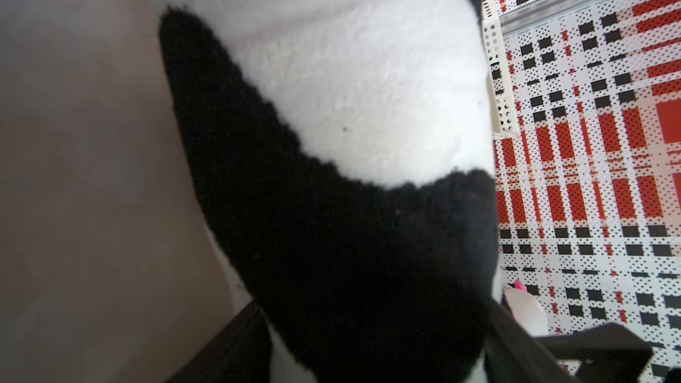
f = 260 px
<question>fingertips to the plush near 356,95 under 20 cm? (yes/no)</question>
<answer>yes</answer>
